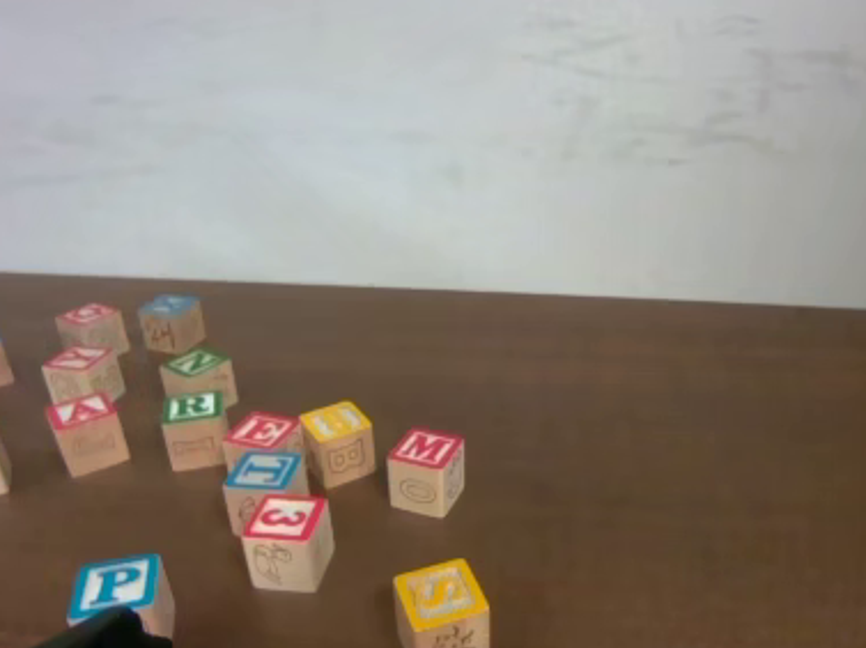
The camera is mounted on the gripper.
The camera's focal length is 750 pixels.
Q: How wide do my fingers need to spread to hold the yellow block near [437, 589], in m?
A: 0.029m
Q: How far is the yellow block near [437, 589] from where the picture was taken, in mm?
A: Its depth is about 295mm.
